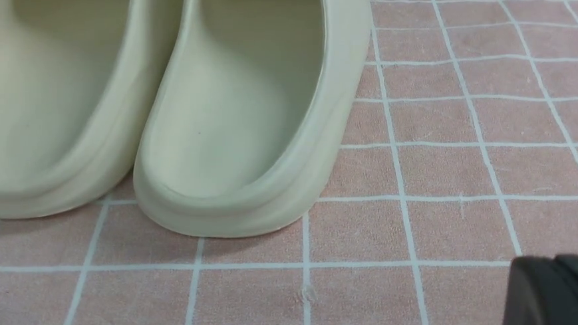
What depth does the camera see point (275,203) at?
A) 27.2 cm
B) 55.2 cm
A)
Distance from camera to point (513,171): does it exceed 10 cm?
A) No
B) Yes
B)
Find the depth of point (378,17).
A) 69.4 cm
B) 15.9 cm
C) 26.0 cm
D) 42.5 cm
D)
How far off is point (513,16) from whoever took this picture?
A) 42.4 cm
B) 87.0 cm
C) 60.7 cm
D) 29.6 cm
A)
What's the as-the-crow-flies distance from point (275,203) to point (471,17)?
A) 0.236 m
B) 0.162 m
A)
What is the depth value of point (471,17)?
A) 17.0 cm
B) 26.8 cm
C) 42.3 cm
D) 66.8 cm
C)
